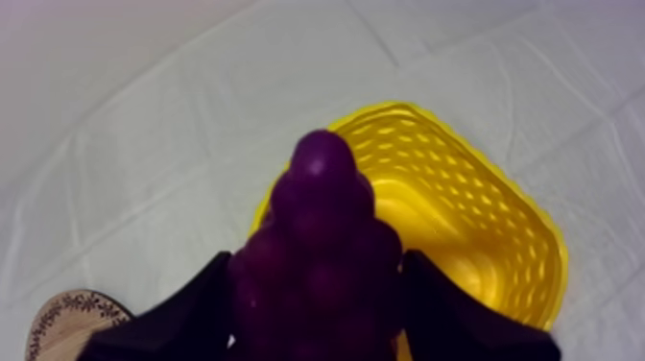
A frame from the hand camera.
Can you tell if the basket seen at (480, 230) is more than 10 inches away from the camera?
yes
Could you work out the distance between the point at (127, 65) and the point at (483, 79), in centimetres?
47.1
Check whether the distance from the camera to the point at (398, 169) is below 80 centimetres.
yes
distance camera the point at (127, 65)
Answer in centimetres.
45.2
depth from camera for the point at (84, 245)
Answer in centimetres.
40.4
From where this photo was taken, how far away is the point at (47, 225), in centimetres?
42.6
